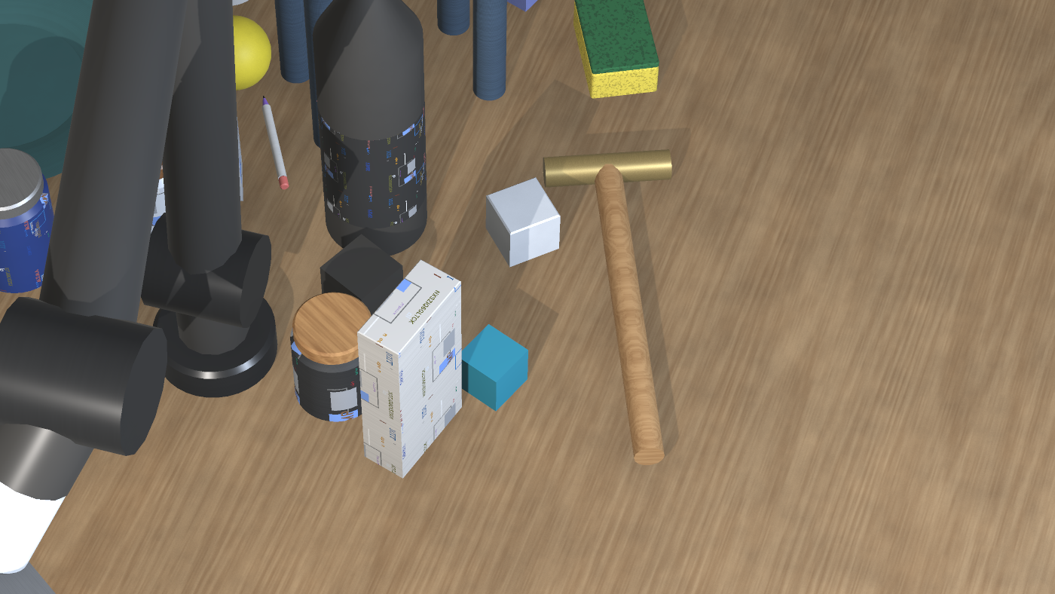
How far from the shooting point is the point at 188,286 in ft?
6.910

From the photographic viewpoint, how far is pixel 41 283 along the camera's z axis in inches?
88.78

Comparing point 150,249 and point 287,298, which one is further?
point 287,298

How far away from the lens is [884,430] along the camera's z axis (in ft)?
7.192

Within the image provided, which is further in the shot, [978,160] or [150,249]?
[978,160]

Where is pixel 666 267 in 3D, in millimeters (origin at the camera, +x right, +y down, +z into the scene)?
(119, -25, 2288)

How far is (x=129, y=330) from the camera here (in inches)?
60.68

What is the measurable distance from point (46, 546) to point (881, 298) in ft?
2.379

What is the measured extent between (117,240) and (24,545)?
0.189 meters

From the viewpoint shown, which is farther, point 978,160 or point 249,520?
point 978,160

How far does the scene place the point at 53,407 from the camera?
1.529m

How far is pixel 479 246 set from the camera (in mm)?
2299

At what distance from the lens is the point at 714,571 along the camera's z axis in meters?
2.109

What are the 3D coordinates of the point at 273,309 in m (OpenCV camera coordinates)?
(-0.214, 0.010, 2.255)

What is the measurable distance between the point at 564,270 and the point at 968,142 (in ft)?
1.277

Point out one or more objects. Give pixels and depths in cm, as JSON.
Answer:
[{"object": "hammer", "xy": [622, 275], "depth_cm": 225.1}]

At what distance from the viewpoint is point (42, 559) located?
6.908 feet

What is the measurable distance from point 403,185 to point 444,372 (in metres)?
0.187
